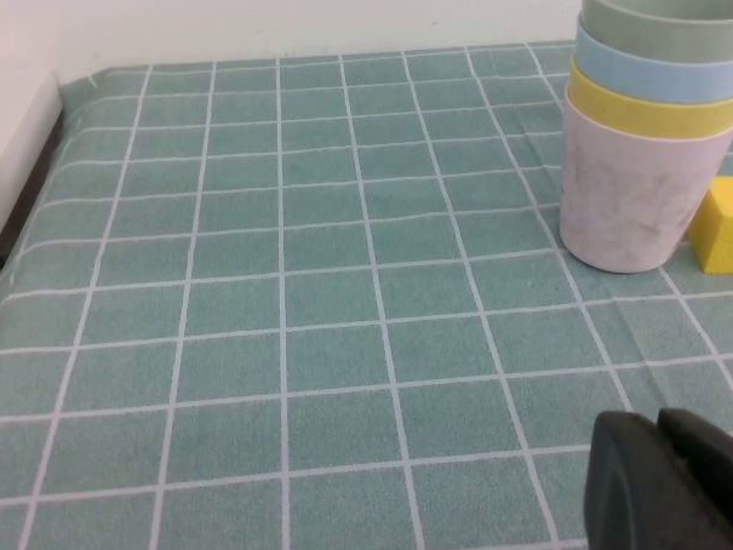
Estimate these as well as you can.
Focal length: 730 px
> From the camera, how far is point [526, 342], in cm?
Somewhere near 34.6 centimeters.
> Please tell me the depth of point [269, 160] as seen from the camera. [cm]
Looks like 47.7 centimeters.
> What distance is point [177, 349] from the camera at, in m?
0.347 meters.
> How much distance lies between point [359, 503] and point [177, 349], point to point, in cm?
My estimate is 12.0 centimeters.
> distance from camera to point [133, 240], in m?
0.413 meters from the camera.
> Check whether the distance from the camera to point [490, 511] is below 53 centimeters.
yes
